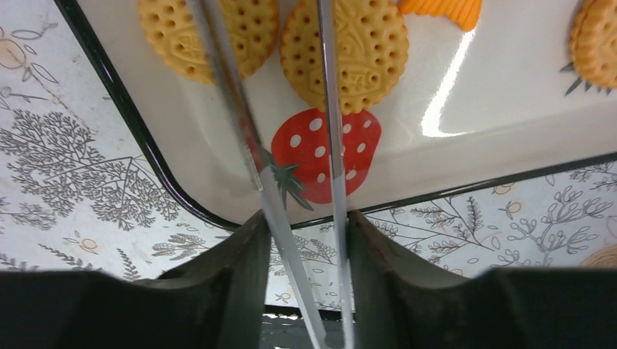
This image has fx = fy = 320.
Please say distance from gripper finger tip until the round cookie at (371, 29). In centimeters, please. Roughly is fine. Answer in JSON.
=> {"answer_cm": 8}
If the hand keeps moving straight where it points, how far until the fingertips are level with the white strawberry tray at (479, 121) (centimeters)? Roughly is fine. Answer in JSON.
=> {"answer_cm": 3}
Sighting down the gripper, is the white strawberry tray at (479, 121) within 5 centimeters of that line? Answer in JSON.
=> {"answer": false}
